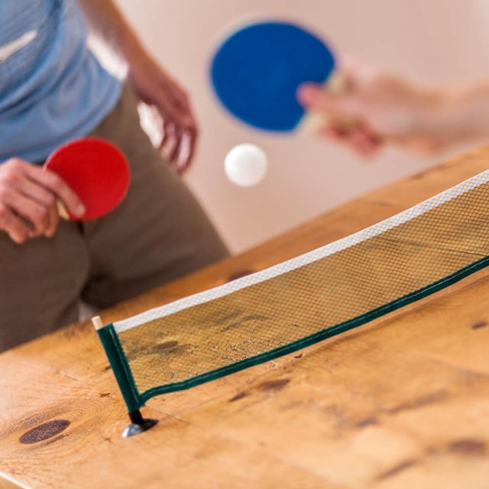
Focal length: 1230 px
Hey, how wide's the white ping pong ball at (245, 165)? Measure in metres. Reply in plain English.
Maybe 0.04 metres.

Hey, how wide's the blue ping pong paddle at (270, 73)? Measure in metres. Reply in plain English.
Maybe 0.12 metres.

From where this photo was taken, how far away is the blue ping pong paddle at (270, 73)? Measure in metres. Reply in plain English.
Around 1.22 metres.

Depth estimate for the white ping pong ball at (245, 165), please. Measure in metres. Reply in plain English.
Around 1.26 metres.

Measure how far the white ping pong ball at (245, 165) and the blue ping pong paddle at (270, 73) are from each other. Measure in metres. Reply in plain English.
About 0.10 metres, straight-line.

